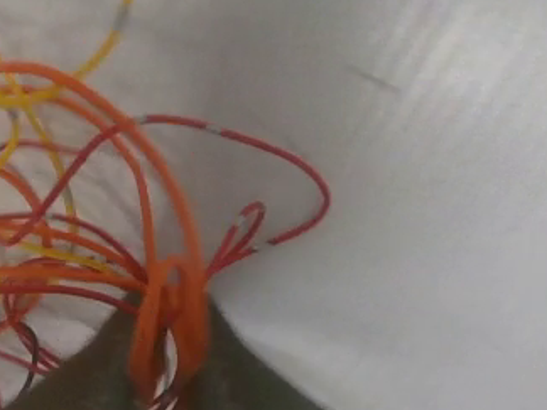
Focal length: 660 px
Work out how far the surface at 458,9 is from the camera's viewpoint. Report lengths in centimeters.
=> approximately 12.7 centimeters
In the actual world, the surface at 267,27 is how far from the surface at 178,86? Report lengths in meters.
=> approximately 0.021 meters
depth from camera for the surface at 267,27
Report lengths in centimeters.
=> approximately 12.8 centimeters
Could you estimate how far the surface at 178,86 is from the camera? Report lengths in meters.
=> approximately 0.133 meters
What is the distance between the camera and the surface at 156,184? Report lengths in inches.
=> approximately 5.5 inches
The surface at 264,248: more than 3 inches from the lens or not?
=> yes
